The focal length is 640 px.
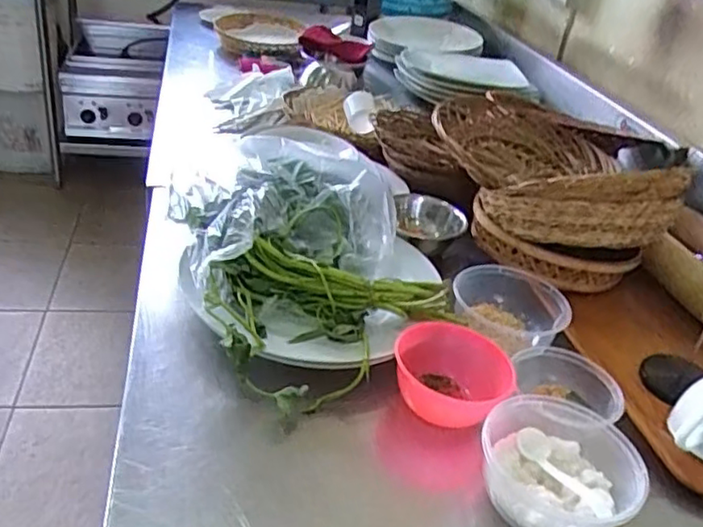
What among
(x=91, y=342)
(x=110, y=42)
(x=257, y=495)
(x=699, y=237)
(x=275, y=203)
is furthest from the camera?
(x=110, y=42)

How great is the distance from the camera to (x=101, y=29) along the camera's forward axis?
8.610 feet

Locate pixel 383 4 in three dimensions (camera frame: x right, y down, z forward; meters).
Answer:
(0.095, -0.781, 1.949)

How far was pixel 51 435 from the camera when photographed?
1.52 metres

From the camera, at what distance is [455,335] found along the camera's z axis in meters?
0.62

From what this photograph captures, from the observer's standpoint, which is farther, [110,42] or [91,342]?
[110,42]

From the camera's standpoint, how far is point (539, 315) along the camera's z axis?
71.2 centimetres

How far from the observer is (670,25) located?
113.9 cm

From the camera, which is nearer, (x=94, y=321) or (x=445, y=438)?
(x=445, y=438)

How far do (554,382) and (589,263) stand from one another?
0.18 meters

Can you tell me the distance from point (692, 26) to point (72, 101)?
2.08 meters

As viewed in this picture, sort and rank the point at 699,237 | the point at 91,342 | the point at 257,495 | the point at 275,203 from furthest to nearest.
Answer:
the point at 91,342 > the point at 699,237 > the point at 275,203 > the point at 257,495

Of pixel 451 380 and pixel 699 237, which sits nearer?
pixel 451 380

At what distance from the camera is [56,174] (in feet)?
8.41

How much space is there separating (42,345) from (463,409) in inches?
63.00

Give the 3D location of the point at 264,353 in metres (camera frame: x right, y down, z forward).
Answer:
(-0.077, 0.080, 0.565)

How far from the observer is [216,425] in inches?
21.17

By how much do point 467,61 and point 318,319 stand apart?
106.4 cm

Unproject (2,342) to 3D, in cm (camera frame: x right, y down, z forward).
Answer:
(-99.5, 22.7, 176.7)

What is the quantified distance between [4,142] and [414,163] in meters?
2.26

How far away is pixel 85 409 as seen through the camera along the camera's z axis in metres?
1.58

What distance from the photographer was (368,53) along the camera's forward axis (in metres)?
1.43

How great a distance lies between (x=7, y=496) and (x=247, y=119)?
1.01 metres
